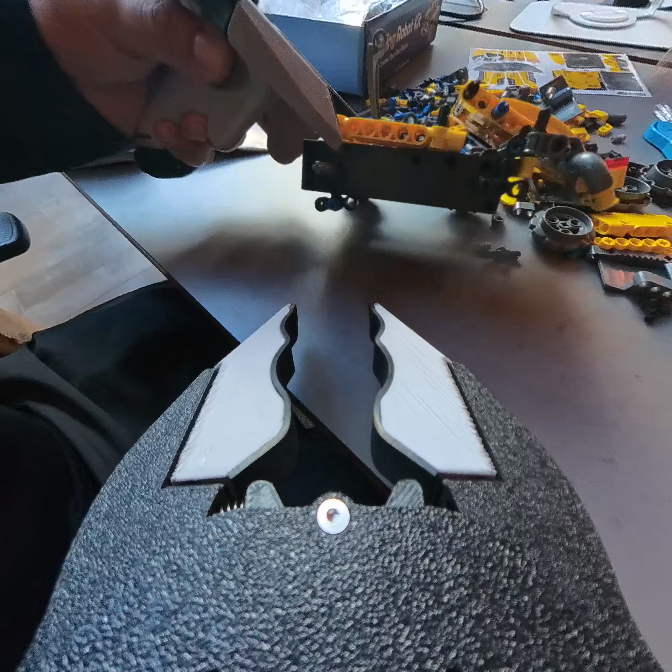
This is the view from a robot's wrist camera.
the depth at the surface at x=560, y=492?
6.0 centimetres
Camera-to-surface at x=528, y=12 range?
45.6 centimetres
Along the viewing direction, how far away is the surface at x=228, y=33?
12.1 centimetres
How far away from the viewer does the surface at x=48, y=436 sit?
20.3 centimetres
